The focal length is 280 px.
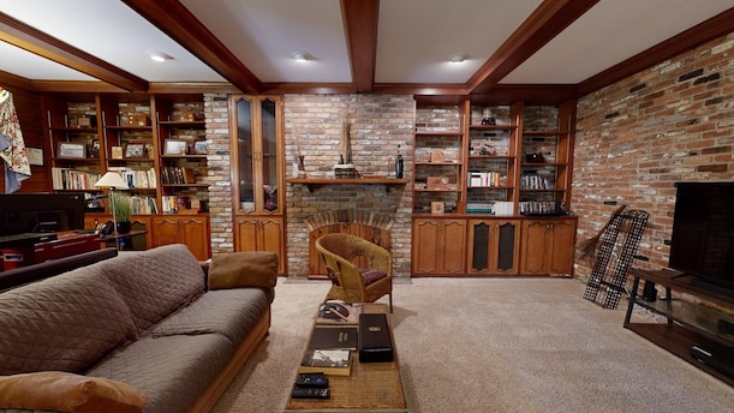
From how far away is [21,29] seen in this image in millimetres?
2462

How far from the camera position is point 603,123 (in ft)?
11.7

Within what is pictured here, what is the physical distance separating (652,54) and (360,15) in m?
2.94

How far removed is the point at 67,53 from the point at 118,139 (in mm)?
1686

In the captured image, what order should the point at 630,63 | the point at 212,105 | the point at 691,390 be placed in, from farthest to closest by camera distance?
the point at 212,105, the point at 630,63, the point at 691,390

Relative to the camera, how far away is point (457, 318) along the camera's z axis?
9.12ft

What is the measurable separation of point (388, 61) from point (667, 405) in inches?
137

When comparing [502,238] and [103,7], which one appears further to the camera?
[502,238]

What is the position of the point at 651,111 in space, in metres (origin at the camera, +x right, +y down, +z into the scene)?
(2.97, -0.99, 2.96)

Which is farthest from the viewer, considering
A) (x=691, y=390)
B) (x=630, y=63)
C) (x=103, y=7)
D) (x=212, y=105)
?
(x=212, y=105)

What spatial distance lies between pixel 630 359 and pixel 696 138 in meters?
2.08

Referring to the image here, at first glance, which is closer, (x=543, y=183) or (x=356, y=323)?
(x=356, y=323)

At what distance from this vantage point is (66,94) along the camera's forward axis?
3.93 metres

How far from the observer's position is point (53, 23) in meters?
2.44

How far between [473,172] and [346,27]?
284cm

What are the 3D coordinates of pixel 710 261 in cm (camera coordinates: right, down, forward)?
(266, 43, 218)

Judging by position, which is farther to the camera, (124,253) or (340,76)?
(340,76)

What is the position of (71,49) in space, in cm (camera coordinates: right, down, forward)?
(-294, -156, 288)

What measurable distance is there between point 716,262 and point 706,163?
0.92m

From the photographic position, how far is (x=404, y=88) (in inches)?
150

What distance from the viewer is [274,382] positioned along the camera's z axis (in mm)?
1888

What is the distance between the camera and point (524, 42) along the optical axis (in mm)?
2444

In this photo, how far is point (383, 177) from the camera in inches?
155
